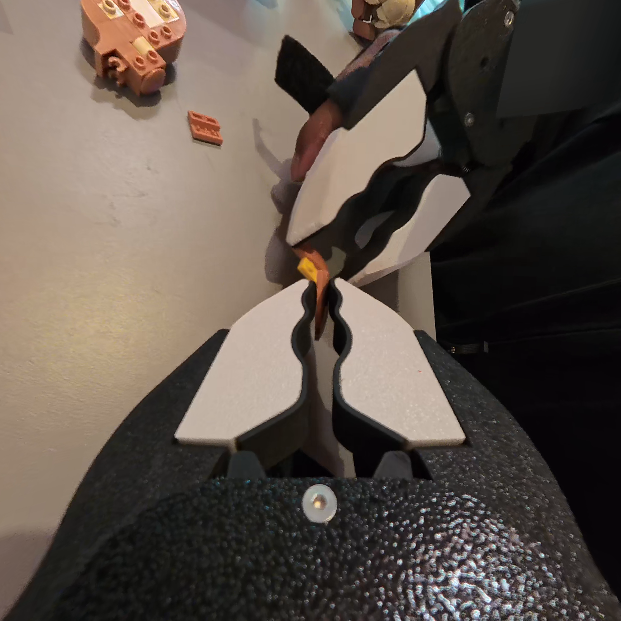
- Can you measure the black strap at pixel (300,75) to the tiny yellow brick at pixel (307,269)? Report lengths in inches.
- 4.4 inches
- what depth is the tiny yellow brick at pixel (307,269) at
Report lengths in inches.
- 5.3 inches
- Less than 10 inches between the lens and the spot at pixel (257,218)? Return a boolean.
- true
- Need depth of the small flat brown plate at pixel (204,128) from the camera. Report lengths in inches.
- 6.6 inches
- If you stretched a string from the grey table at pixel (91,260) straight to the round brown brick build at pixel (132,25), how long would it be? Report lengths in inches.
- 4.6 inches
